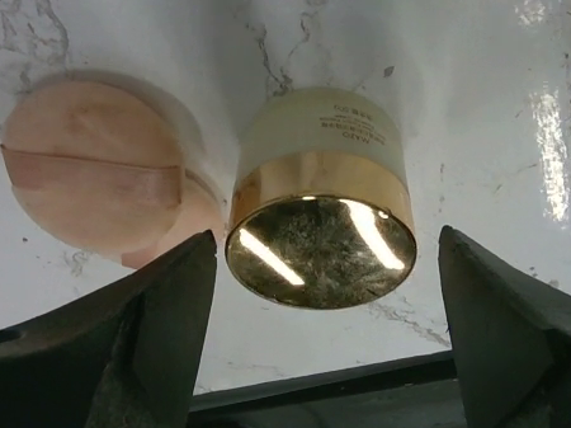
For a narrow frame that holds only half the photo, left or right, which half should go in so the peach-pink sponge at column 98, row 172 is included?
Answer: Left.
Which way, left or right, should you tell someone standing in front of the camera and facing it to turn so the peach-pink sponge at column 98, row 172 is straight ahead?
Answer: Right.
